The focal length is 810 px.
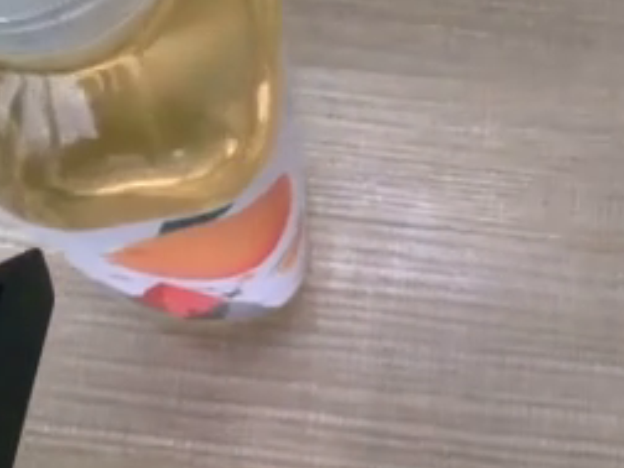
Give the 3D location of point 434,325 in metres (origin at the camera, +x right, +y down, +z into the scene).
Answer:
(0.039, 0.029, 0.254)

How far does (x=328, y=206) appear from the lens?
265 millimetres

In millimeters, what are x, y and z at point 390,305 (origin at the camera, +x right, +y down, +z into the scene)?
(25, 23, 256)

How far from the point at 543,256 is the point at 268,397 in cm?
9.8

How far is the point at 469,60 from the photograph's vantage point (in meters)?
0.28

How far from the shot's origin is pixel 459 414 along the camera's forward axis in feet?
0.81

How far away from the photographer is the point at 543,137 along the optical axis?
271 mm

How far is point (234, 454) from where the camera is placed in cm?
24.5

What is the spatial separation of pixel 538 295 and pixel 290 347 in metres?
0.08

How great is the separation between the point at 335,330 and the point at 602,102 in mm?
116

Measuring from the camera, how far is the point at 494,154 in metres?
0.27

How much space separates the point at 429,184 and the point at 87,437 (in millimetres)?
135

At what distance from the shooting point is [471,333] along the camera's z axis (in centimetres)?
25.3

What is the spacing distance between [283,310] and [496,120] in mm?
94

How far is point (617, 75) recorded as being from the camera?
276 millimetres

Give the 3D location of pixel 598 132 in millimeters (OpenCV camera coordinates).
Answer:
(94, -33, 271)

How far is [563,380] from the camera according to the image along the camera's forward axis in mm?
249
